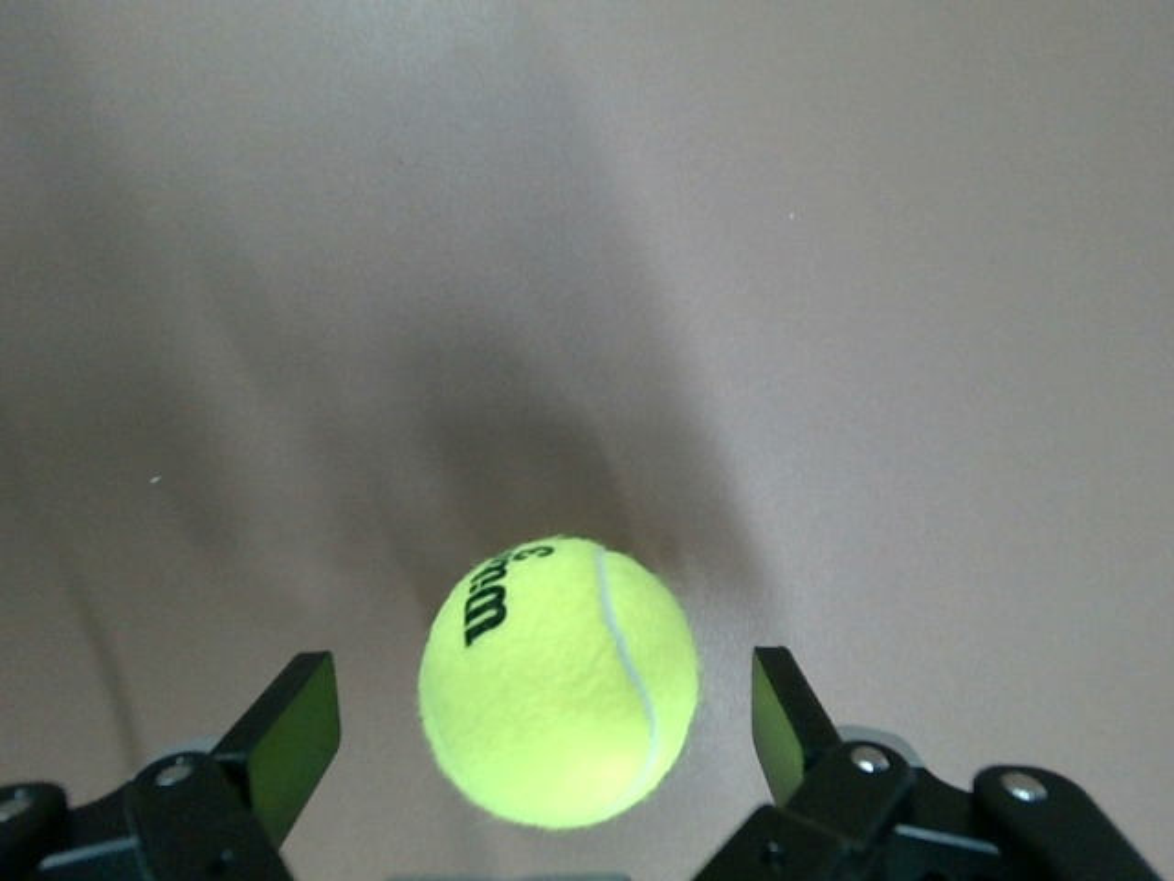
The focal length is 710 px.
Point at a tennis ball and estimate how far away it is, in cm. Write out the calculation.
Position in the image: (560, 656)
Endpoints: (517, 821), (600, 545)
Size in the image = √((600 − 517)² + (821 − 545)²) = 288 px
Actual size ≈ 6.4 cm
Distance from the camera = focal length × actual size ÷ size in the image = 710 × 6.4 ÷ 288 = 15.8 cm
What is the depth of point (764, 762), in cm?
14.0
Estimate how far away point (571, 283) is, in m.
0.210
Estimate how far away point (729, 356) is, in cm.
20.9
